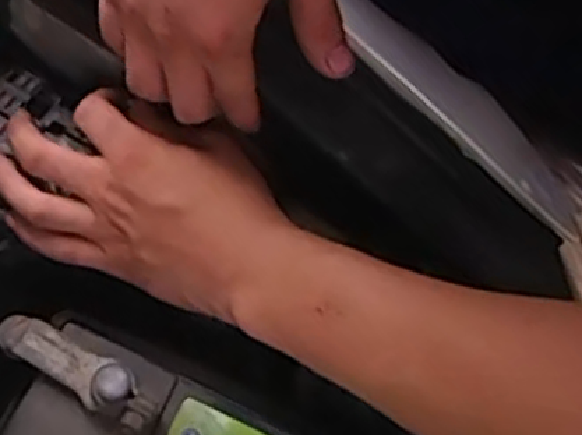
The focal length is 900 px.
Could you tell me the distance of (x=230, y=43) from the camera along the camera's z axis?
390 millimetres

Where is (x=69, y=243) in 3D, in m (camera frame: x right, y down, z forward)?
(-0.112, 0.013, 0.445)

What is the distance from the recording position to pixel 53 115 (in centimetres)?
50.4

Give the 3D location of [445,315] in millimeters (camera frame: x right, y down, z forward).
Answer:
(57, 37, 350)

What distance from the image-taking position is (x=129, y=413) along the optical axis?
16.09 inches

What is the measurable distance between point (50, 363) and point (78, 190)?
87mm

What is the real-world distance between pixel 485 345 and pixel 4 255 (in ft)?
0.871

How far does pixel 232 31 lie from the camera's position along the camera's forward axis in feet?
1.265

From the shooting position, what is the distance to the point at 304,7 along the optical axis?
0.403m

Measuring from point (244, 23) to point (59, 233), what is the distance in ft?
0.474

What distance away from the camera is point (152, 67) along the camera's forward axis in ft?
1.388

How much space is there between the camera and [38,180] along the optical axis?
1.473 ft

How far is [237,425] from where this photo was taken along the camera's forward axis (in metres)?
0.434

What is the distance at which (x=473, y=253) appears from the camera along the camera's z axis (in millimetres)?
472

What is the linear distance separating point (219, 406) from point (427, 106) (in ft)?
0.585

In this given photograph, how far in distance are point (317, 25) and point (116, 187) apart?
0.408ft

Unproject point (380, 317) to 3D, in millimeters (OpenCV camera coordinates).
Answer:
(34, 39, 362)
